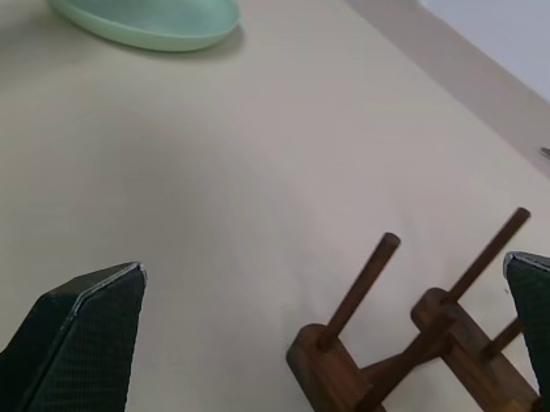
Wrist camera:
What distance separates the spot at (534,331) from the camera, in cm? approx. 9.0 centimeters
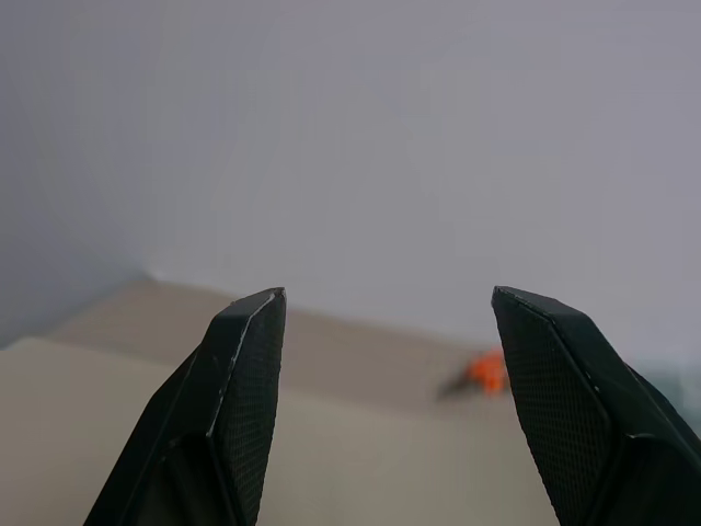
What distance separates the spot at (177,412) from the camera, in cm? approx. 6.1 centimeters
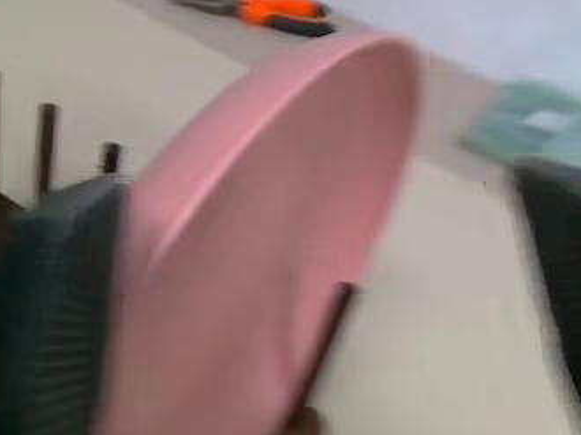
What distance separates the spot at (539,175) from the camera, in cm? approx. 9.6 centimeters
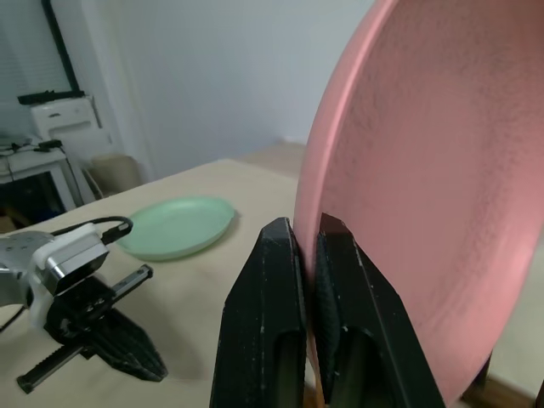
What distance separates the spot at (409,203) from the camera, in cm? approx. 13.0 centimeters
